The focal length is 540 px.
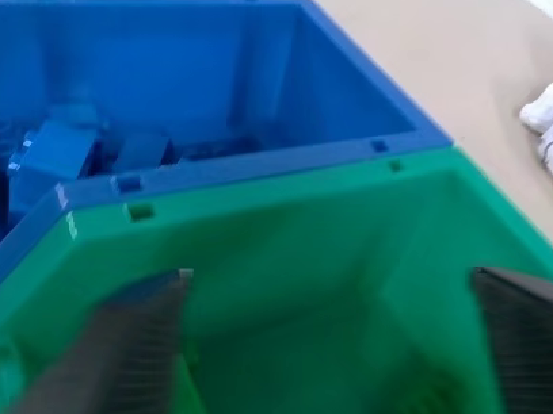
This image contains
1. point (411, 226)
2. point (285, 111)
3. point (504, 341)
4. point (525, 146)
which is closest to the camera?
point (504, 341)

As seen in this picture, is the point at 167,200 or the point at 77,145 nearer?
the point at 167,200

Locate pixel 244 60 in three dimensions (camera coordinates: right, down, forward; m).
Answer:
(-0.015, -0.070, 0.263)

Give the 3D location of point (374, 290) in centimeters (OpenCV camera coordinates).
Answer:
(4.4, 3.7, 23.5)

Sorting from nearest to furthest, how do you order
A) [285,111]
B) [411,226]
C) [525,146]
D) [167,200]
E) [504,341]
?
[504,341]
[167,200]
[411,226]
[285,111]
[525,146]

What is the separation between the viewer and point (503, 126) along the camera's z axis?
1.352ft

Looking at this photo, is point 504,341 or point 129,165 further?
point 129,165

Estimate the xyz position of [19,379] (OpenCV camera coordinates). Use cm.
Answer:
(-6.1, 4.1, 12.8)

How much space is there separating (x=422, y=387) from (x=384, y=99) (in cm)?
12.0

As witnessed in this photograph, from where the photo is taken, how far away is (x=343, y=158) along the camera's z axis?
0.173 meters

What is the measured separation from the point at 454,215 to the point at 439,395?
0.075 meters

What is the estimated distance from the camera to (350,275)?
0.216 metres

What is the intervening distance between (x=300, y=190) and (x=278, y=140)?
13.9 cm

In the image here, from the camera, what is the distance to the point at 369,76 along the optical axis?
23.1 centimetres

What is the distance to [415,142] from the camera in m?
0.194

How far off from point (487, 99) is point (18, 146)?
356 mm

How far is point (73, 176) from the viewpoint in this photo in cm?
20.7

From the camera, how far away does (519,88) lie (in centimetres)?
45.9

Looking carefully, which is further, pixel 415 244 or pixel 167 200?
pixel 415 244

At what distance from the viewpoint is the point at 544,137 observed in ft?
1.267

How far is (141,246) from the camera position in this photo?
0.140 meters

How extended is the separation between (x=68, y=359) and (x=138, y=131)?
0.203 meters

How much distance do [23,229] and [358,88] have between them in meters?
0.152
